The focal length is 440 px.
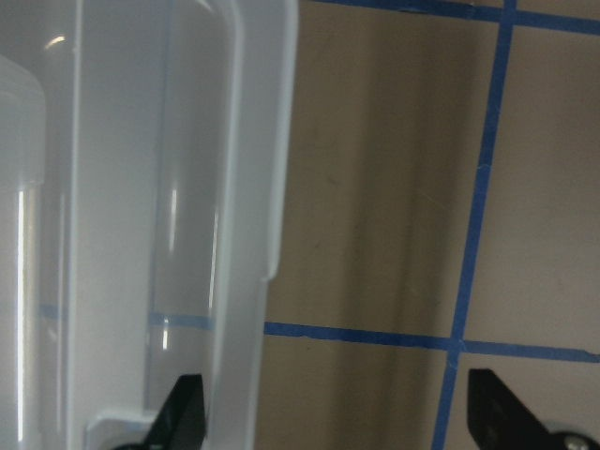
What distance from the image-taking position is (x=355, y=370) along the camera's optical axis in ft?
1.102

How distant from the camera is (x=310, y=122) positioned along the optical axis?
308 mm

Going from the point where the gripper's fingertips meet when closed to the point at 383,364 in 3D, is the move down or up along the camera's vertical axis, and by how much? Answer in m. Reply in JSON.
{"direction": "down", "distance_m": 0.050}

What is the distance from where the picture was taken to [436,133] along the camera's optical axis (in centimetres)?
31.1

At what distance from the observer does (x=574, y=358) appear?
33.9 cm

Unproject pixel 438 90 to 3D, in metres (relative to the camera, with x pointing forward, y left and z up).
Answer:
(0.307, -0.096, 0.095)

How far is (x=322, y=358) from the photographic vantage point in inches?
13.13

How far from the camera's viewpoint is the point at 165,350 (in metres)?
0.328

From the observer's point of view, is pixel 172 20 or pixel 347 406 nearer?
pixel 172 20

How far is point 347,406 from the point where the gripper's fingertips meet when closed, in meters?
0.200

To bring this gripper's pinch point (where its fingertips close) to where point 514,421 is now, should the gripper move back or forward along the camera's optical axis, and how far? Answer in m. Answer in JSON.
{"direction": "back", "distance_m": 0.046}

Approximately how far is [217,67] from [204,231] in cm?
11.5

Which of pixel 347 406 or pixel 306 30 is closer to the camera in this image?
pixel 306 30

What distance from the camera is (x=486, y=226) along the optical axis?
1.057 ft

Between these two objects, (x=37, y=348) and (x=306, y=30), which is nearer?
(x=306, y=30)

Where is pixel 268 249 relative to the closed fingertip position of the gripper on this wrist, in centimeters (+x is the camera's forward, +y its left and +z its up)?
(16.0, 3.6, 3.9)

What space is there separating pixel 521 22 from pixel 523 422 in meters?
0.286

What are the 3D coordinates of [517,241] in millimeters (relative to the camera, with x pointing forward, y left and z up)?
(324, -160, -12)

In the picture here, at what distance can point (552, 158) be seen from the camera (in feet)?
1.036

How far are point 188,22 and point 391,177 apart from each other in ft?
0.576

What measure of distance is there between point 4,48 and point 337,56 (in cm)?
22.5

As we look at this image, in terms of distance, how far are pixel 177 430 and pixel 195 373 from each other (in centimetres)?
23.0

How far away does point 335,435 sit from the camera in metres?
0.343

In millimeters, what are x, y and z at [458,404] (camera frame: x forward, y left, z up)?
(342, -123, -141)
